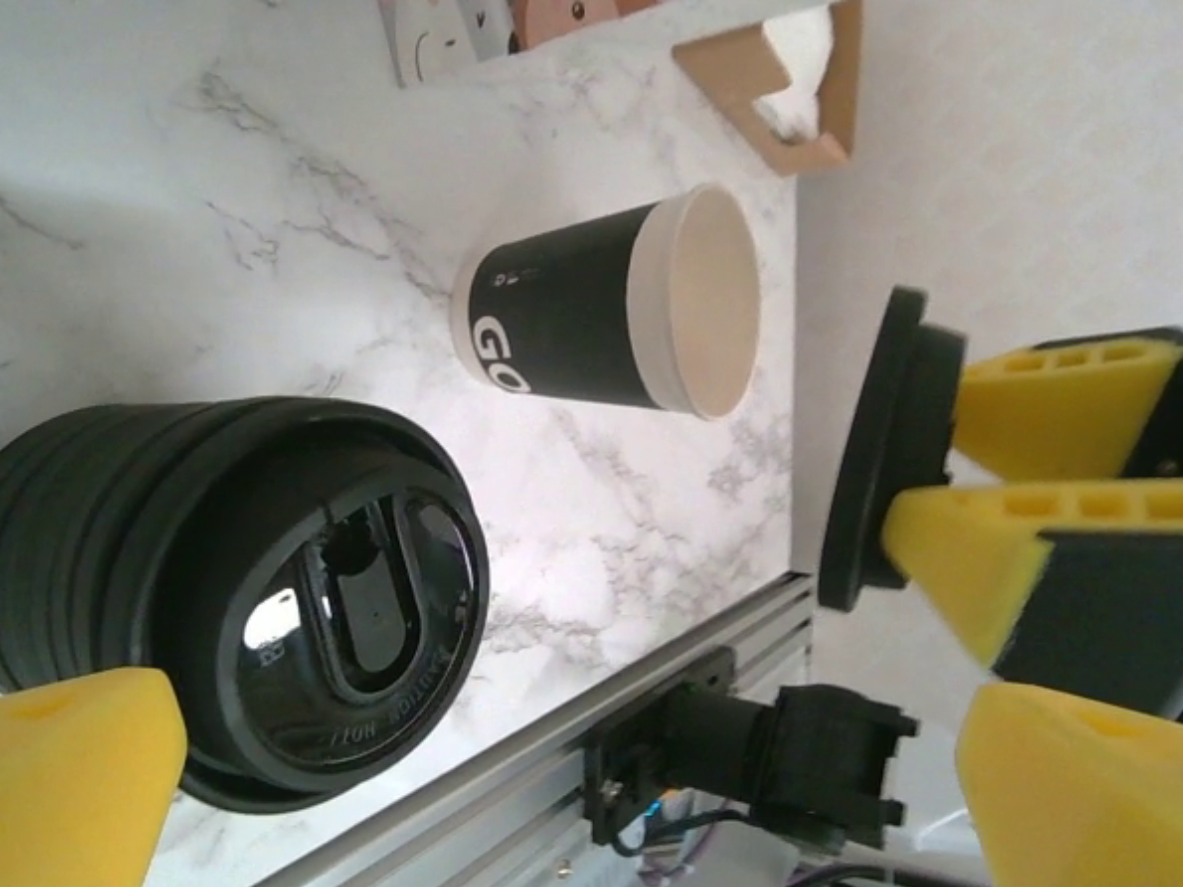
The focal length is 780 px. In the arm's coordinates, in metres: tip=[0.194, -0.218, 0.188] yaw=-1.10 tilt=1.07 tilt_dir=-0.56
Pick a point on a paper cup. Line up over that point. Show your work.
Paper cup: at (631, 307)
Where the gripper would land: (227, 633)
Offset right in the picture ~ 0.160 m
Offset up in the picture ~ 0.079 m
Picture right, in the arm's axes = (cos(yaw), sin(yaw)) = (cos(-1.10), sin(-1.10)) = (0.454, -0.891)
Picture up, in the arm's axes = (-sin(yaw), cos(yaw)) = (0.891, 0.454)
Move = offset right * picture right + offset up * picture up = 0.160 * (0.454, -0.891) + 0.079 * (0.891, 0.454) = (0.143, -0.107) m
Goal = tip + move = (0.194, -0.218) + (0.143, -0.107) = (0.337, -0.325) m
Distance to move = sqrt(0.143**2 + (-0.107)**2) = 0.179 m
Lined up before the move (within 0.02 m)? 0.179 >= 0.02, so no
